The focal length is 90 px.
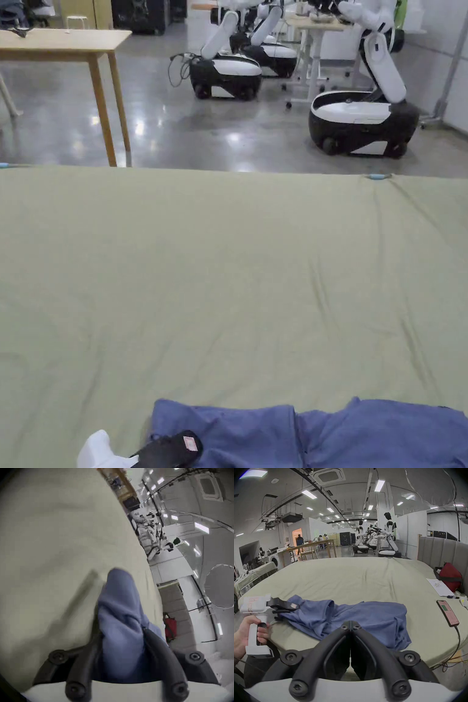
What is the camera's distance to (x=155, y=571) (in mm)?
3077

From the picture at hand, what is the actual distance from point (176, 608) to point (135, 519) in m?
3.56

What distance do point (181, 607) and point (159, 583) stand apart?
6.479 ft

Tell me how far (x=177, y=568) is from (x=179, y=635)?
2703mm

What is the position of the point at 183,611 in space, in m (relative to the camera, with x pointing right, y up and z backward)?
(0.825, -0.338, -0.828)

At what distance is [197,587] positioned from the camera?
509.1cm

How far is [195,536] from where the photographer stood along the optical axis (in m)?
3.63

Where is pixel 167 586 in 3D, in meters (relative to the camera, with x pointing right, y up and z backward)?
(0.813, -0.021, -1.254)

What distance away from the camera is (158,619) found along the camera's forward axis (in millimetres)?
546

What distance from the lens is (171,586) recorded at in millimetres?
1192

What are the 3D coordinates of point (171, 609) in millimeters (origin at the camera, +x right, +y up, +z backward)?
(707, -322, -948)

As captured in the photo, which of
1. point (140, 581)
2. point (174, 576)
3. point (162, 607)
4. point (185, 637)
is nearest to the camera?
point (140, 581)

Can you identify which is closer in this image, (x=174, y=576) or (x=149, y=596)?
(x=149, y=596)

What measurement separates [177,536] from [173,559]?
3076 mm

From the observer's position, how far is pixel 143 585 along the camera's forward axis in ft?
1.30

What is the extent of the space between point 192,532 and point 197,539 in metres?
1.34

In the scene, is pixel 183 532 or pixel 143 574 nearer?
pixel 143 574

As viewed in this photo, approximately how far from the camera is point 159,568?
303.2 cm

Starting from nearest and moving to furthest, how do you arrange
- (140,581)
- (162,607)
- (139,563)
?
(140,581) < (139,563) < (162,607)

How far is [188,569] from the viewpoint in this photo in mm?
2302

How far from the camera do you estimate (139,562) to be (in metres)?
0.47

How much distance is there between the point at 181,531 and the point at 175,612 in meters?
5.97

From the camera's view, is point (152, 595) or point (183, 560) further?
point (183, 560)
